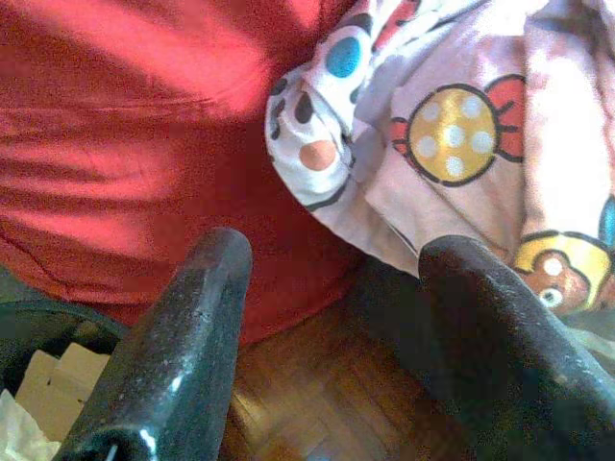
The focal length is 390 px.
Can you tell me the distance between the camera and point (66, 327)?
1.227ft

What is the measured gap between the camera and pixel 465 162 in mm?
260

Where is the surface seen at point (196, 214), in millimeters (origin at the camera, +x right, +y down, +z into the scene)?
(-96, -14, 338)

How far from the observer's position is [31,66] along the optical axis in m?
0.168

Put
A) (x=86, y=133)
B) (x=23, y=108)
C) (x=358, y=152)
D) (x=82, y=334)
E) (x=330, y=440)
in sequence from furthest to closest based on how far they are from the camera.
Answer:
(x=330, y=440), (x=82, y=334), (x=358, y=152), (x=86, y=133), (x=23, y=108)

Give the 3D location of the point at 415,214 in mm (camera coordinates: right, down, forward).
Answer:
(80, -11, 283)

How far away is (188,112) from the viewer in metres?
0.247

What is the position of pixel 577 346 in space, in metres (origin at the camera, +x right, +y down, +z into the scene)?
(0.043, 0.018, 0.061)

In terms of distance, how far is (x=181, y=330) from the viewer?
0.062m

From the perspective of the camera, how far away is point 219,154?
0.982 feet

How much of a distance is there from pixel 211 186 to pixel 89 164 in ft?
0.328

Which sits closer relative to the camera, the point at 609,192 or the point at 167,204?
the point at 609,192

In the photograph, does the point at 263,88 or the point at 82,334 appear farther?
the point at 82,334

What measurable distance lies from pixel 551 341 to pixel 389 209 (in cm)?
23.4

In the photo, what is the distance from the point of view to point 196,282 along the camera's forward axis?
72 millimetres

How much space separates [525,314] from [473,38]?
26.4 centimetres

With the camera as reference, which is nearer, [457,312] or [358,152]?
[457,312]

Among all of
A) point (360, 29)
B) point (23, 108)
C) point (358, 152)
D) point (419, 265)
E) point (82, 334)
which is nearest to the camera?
point (419, 265)

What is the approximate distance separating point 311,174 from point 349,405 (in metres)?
0.423

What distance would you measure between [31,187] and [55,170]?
0.019 metres

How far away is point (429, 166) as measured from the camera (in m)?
0.270

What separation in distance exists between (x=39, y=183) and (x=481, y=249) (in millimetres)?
251

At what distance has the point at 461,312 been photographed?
82 mm
